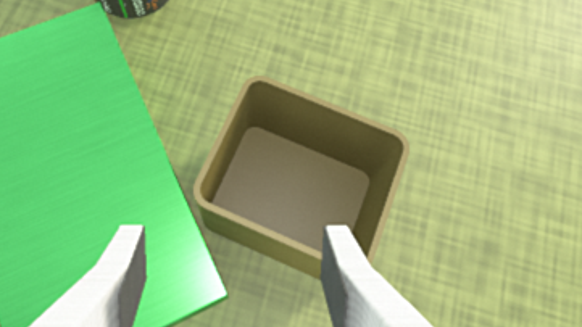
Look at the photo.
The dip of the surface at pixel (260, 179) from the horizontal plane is 0°.
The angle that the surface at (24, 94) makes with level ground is 0°.
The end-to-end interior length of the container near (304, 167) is 0.093 metres.
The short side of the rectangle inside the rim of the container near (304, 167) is 0.076 metres.
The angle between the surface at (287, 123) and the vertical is 0°.
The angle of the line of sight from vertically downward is 17°.
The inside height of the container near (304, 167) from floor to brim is 0.078 metres.
